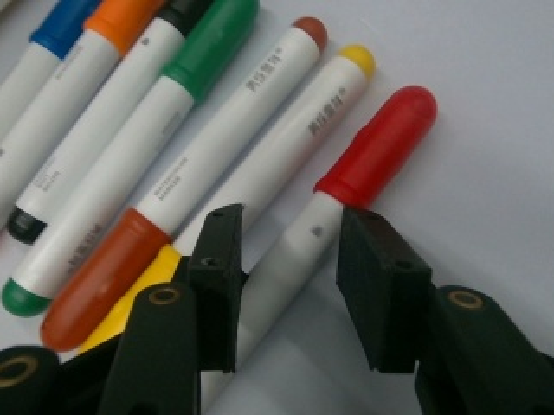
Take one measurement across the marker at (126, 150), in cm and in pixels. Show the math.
Actual size ≈ 1.4 cm
Edge pixels: (112, 140), (146, 165)
Apparent size = √((146 - 112)² + (165 - 140)²) = 42 px
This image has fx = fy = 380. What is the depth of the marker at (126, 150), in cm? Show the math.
Depth = focal length × actual size / apparent size = 380 × 1.4 / 42 = 12.7 cm
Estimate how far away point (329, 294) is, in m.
0.117
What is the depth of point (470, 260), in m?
0.114
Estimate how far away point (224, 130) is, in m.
0.122
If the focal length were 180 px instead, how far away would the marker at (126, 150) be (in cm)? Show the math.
Depth = focal length × actual size / apparent size = 180 × 1.4 / 42 = 6.0 cm
